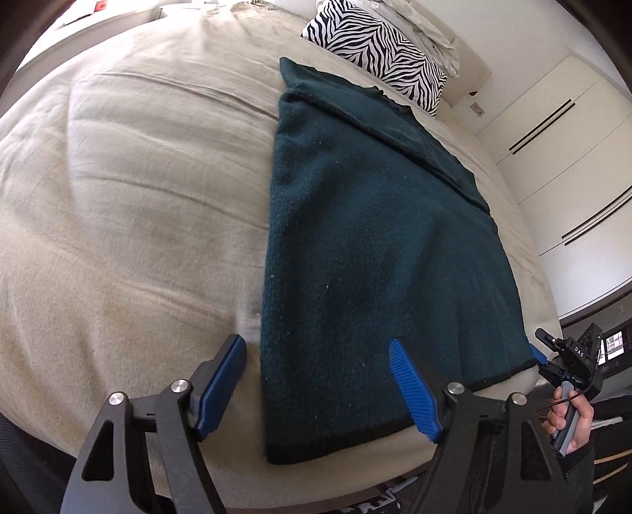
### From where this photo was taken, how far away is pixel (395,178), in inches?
10 in.

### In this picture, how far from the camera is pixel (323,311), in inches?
6 in.

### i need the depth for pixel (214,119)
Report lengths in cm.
16 cm.

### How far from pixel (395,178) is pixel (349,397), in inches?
10 in.

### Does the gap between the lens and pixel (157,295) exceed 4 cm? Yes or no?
Yes.

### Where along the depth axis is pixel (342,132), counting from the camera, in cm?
25 cm.

